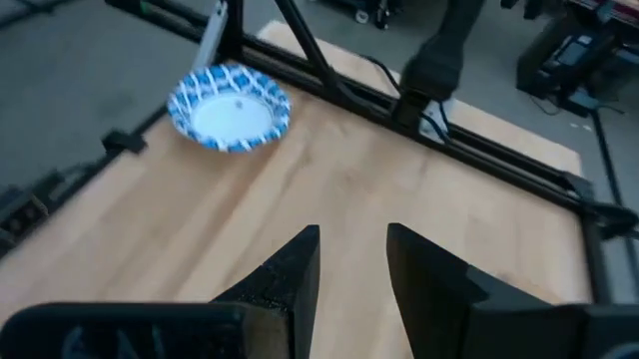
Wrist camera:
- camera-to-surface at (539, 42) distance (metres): 2.53
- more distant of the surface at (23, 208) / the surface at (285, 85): surface at (285, 85)
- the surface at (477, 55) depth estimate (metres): 2.72
